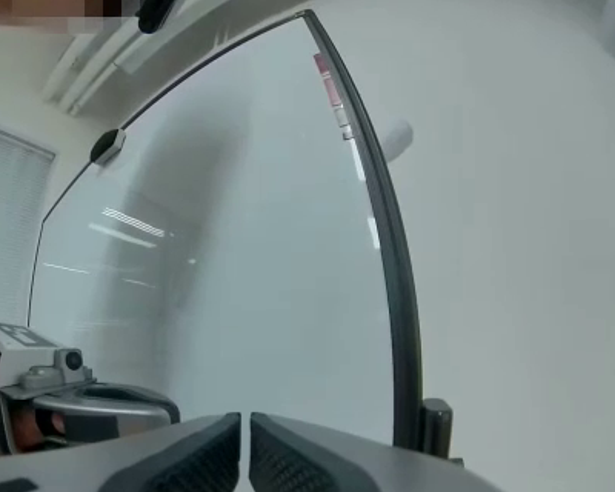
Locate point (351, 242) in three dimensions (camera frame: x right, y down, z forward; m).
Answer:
(0.037, -0.004, 0.204)

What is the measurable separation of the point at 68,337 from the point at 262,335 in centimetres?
52.1

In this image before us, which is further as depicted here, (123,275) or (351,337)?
(123,275)

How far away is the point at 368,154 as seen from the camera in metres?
0.220

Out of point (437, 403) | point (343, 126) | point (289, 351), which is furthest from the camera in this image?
point (343, 126)

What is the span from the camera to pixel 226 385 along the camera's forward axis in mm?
196

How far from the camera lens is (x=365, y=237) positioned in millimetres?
201

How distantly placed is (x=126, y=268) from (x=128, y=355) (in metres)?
0.142

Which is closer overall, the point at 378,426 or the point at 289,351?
the point at 378,426

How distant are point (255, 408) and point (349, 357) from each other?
0.104m

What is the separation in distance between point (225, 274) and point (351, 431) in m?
0.193

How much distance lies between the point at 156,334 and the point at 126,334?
75 millimetres

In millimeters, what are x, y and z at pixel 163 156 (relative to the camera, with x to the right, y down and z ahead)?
(-229, -163, 340)

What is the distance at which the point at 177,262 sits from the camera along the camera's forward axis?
261mm

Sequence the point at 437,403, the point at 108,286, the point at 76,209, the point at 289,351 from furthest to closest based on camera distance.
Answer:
the point at 76,209 > the point at 108,286 > the point at 289,351 > the point at 437,403

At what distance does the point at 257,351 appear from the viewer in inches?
7.84

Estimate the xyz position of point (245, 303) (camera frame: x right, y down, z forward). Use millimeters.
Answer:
(-60, 56, 217)

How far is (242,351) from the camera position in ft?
0.665

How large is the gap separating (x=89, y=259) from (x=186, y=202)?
1.000 feet

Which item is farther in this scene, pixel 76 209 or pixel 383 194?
pixel 76 209

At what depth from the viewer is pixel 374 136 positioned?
226 millimetres

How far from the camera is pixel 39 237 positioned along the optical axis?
599 mm

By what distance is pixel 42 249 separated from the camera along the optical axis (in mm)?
541
